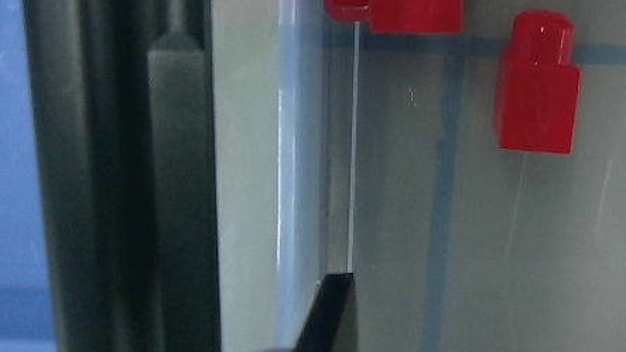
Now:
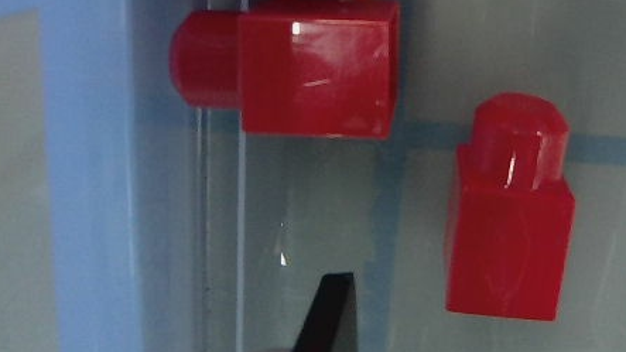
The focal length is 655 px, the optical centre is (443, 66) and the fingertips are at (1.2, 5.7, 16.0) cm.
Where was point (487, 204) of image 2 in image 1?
[524, 76]
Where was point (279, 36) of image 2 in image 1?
out of view
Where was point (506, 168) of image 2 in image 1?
[536, 53]
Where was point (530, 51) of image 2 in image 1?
out of view
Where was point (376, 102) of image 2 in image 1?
[455, 10]
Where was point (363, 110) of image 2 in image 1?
[447, 16]
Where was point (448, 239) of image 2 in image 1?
[499, 104]
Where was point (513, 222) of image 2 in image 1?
[541, 87]
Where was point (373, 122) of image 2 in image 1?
[453, 23]
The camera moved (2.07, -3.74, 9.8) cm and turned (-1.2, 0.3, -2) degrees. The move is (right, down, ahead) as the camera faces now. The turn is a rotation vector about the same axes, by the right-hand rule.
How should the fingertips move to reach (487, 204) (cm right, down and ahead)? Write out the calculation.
Same point in image 1: (524, 76)
Lens distortion: small
With the camera's turn undone = (524, 76) rotated by (1.2, -0.3, 2) degrees = (520, 65)
Disparity in y = 65 - 204 = -139 px
Pixels from centre = 65 - 66 = -1 px
Depth = (focal length · move down - pixels from centre · move ahead) / disparity = (655 · (-3.74) - (-1) · 9.8) / (-139) = (-2449.7 - (-9.8)) / (-139) = -2439.9 / (-139) = 17.6 cm
Right of the camera = (x - centre x) · depth / focal length = (487 - 443) · 17.6 / 655 = 1.2 cm
Down from the camera = (y - centre y) · depth / focal length = (204 - 66) · 17.6 / 655 = 3.7 cm
From the fingertips = (right, down, depth) - fingertips = (1.2, 3.7, 17.6) - (1.2, 5.7, 16.0) = (0.0, -2.0, 1.6) cm
If I closed now, would that point be between the fingertips? no
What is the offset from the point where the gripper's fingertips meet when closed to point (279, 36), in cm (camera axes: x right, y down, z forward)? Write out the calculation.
Same point in image 1: out of view, so can't triangulate
Estimated depth ≈ 15.9 cm
Right of the camera = (x - centre x) · depth / focal length = (279 - 443) · 15.9 / 655 = -4.0 cm
Down from the camera = (y - centre y) · depth / focal length = (36 - 66) · 15.9 / 655 = -0.7 cm
From the fingertips = (right, down, depth) - fingertips = (-4.0, -0.7, 15.9) - (1.2, 5.7, 16.0) = (-5.2, -6.4, -0.1) cm
If I closed now, would that point be between the fingertips? no
